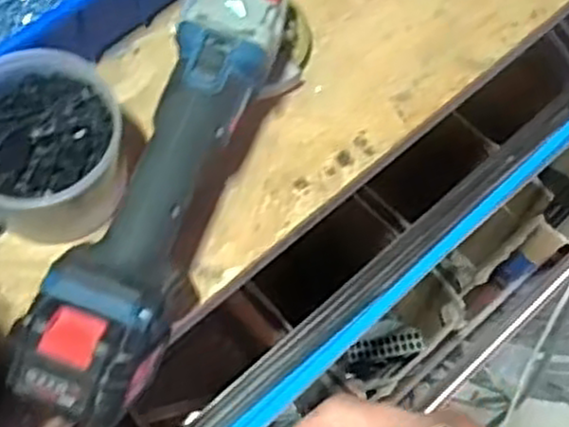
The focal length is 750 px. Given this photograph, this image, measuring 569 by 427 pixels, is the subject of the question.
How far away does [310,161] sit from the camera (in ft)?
1.984

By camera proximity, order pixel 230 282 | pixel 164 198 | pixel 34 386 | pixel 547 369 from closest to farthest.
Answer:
pixel 34 386, pixel 164 198, pixel 230 282, pixel 547 369

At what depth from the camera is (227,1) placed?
542 mm

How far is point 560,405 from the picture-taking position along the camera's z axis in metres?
1.452

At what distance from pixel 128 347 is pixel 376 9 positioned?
389mm

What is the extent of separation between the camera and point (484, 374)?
144.3 cm

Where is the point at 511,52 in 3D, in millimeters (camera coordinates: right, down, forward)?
(198, -140, 664)

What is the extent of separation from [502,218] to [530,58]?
0.810ft

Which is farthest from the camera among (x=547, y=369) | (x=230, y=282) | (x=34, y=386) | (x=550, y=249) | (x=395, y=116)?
(x=547, y=369)

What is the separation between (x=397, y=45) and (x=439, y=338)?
46.7cm

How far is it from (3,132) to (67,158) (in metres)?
0.056

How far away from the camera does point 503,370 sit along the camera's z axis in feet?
4.705

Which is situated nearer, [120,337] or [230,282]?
[120,337]

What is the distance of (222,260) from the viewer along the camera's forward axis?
567mm

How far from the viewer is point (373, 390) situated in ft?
3.155

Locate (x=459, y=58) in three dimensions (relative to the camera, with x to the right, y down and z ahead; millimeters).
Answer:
(151, -135, 657)

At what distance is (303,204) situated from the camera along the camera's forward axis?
1.921 feet

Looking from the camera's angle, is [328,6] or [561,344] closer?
[328,6]

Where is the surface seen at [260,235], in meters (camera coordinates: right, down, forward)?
(-0.018, 0.017, 0.577)

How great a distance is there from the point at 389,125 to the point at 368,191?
40.0cm

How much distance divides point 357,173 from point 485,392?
0.965m

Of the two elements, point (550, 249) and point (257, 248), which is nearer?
point (257, 248)

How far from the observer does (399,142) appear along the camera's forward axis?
0.616 metres
